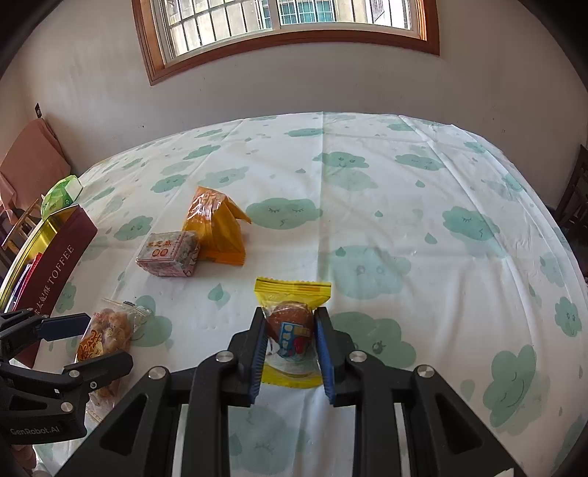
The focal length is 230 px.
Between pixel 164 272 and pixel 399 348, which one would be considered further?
pixel 164 272

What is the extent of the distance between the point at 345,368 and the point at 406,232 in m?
0.133

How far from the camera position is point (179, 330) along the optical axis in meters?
0.134

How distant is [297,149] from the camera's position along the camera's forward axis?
288 millimetres

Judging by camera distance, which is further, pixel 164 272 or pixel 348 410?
pixel 164 272

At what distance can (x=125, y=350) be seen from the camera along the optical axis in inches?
4.71

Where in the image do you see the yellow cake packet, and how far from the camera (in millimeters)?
(292,329), 107 millimeters

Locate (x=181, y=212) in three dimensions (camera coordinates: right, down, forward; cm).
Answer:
(-11.8, -4.5, 22.4)

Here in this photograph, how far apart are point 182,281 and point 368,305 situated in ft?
0.447

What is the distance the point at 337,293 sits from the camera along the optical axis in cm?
14.0

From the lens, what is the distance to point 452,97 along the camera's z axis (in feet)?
2.280

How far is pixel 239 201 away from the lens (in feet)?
0.720

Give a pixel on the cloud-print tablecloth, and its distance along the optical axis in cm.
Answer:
[404,220], 17.6 cm

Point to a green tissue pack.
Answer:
(60, 192)

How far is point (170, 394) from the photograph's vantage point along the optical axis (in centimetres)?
6.0

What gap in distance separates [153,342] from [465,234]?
26.6cm

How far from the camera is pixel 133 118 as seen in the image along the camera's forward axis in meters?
1.041

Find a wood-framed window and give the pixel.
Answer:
[286,29]

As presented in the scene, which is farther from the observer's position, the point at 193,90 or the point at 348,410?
the point at 193,90

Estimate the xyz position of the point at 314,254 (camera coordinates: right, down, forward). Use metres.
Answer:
(0.018, 0.000, 0.164)

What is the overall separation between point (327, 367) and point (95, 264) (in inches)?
10.72
